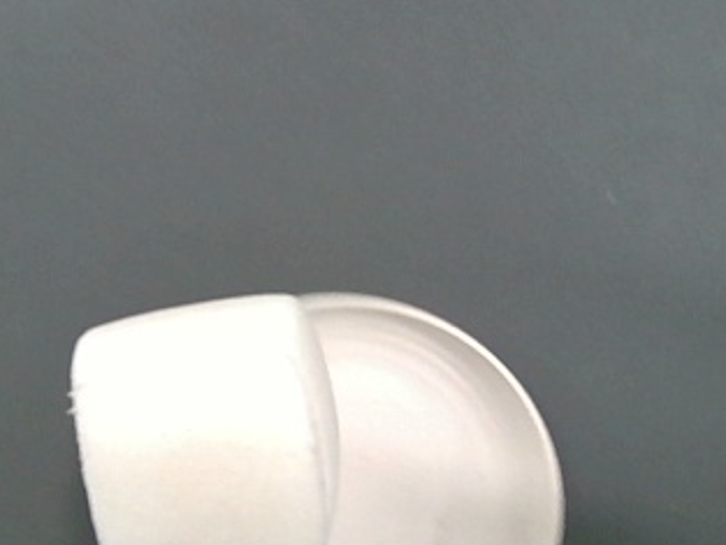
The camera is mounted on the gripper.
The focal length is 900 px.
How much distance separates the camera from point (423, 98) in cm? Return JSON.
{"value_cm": 40}
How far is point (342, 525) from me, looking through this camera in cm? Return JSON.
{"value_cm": 41}
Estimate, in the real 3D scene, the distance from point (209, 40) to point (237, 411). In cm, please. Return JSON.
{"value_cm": 28}
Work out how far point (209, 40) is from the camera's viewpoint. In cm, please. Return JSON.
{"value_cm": 38}
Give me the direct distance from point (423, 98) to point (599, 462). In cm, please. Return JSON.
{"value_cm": 19}
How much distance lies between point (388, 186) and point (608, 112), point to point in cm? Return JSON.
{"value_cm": 10}
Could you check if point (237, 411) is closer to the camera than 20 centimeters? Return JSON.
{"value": true}
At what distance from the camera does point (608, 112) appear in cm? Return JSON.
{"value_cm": 41}
